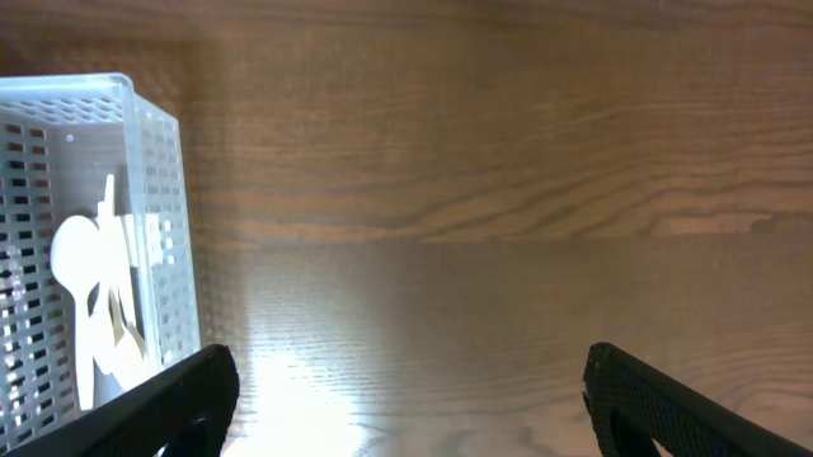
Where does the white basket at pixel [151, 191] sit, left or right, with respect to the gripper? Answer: left
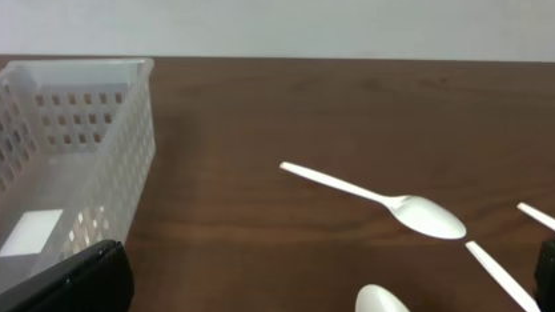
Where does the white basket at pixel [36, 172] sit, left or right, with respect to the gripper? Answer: left
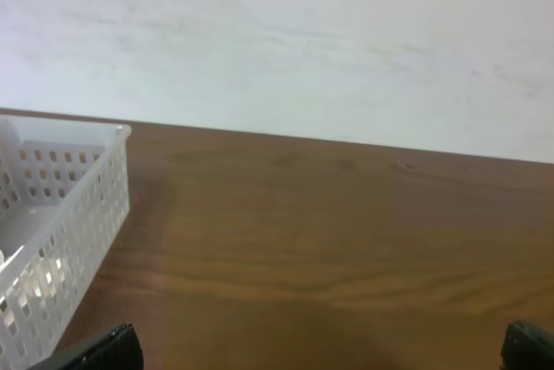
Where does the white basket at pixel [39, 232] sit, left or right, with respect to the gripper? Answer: left
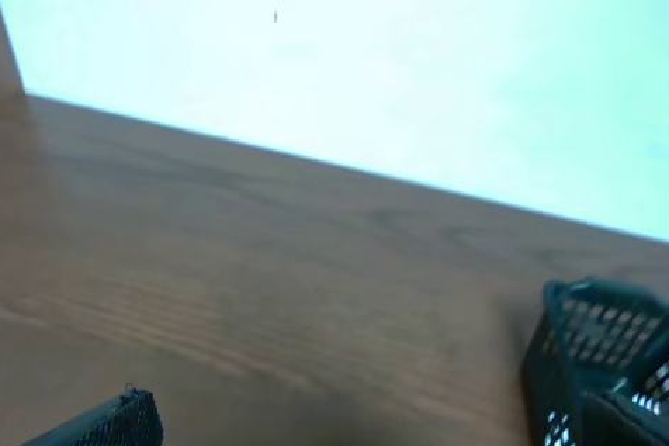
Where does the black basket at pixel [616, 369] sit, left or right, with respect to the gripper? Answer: right
